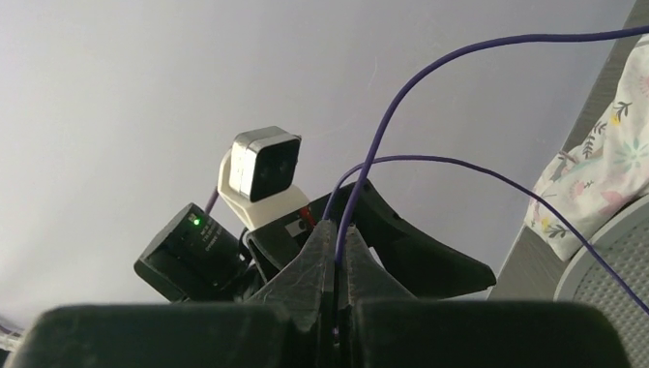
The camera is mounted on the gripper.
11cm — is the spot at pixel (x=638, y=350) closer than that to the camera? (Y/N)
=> N
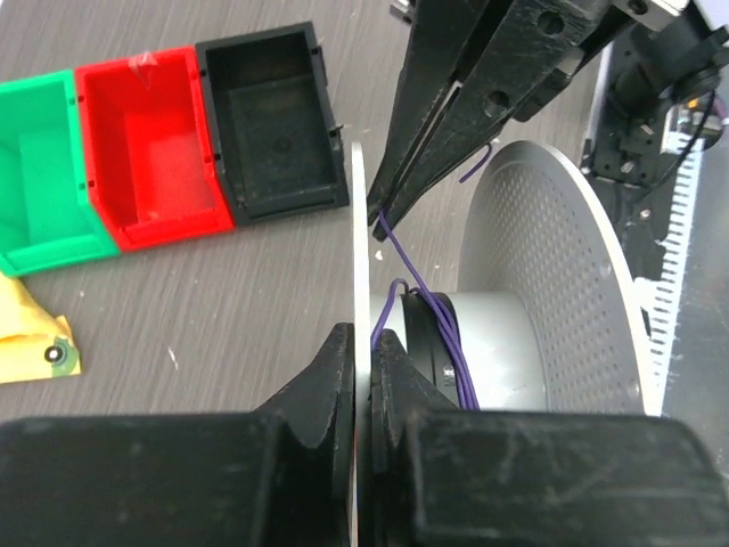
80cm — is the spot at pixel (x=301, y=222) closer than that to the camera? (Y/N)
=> Y
